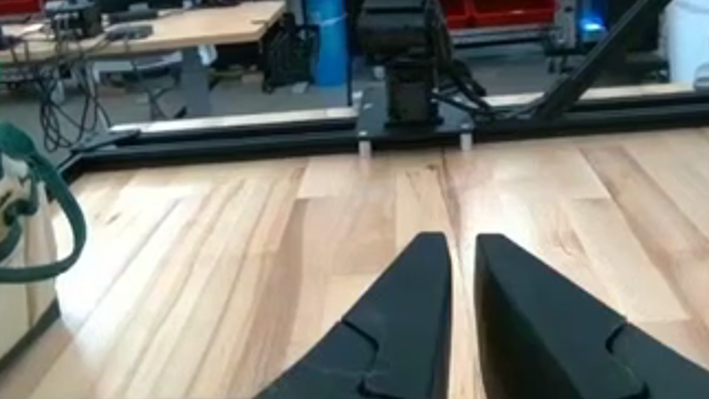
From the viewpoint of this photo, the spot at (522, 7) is 4.66 metres away.
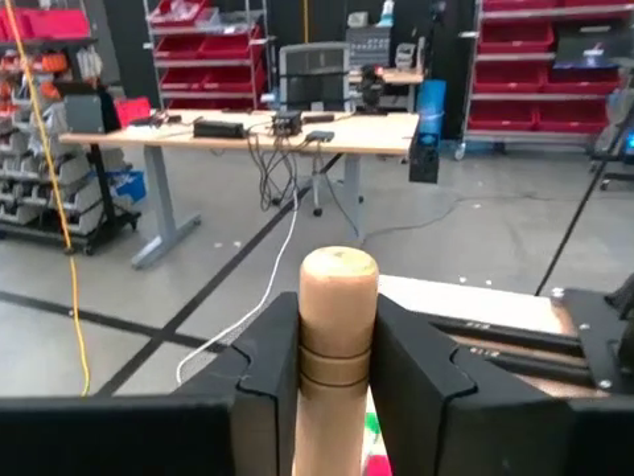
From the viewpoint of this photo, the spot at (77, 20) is 2.27 metres away.
